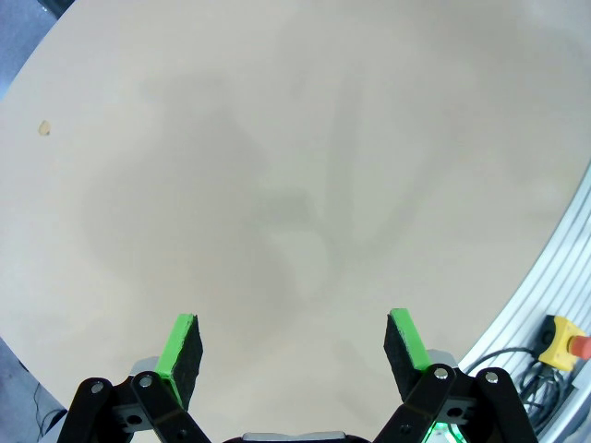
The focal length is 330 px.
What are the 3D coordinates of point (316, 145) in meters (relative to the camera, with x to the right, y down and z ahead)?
(0.019, -0.072, 0.289)

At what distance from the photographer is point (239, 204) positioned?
29.0 centimetres

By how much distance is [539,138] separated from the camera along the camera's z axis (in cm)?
29.3

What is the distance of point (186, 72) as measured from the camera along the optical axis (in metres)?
0.281

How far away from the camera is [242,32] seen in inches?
11.02

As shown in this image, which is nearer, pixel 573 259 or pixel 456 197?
pixel 456 197

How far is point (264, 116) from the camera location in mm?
286

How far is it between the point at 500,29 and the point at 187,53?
0.343 metres

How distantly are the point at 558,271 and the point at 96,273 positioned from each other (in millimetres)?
669

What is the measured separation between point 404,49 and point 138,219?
30.2 cm

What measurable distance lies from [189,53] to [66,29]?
0.568 feet

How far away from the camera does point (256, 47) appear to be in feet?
0.923

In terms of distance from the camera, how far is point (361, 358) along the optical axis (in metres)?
0.302

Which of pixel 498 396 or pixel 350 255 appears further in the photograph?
pixel 350 255

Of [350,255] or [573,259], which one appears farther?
[573,259]

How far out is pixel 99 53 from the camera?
276mm

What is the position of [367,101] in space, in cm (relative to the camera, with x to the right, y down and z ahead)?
(6.6, -11.4, 28.7)

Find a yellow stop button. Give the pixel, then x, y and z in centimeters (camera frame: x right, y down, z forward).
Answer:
(565, 341), at (43.8, 18.5, 39.3)
